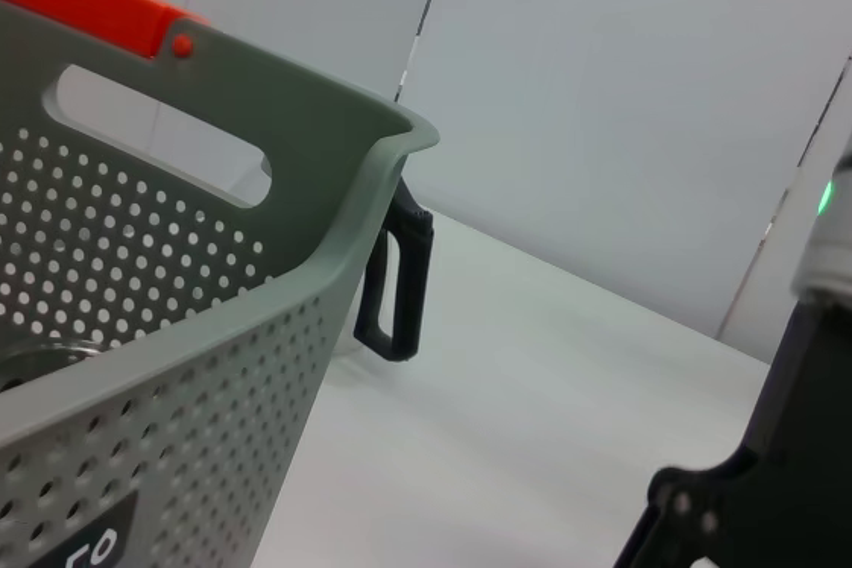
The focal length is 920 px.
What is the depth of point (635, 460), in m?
0.58
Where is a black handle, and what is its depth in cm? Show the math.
Location: (409, 222)
Endpoints: (383, 358), (410, 195)
Apparent span = √((410 - 383)² + (358 - 195)²) = 165 px
True span ≈ 10.2 cm
Distance = focal length × true span / apparent span = 920 × 10.2 / 165 = 56.9 cm
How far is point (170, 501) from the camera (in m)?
0.24
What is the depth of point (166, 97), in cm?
37.8
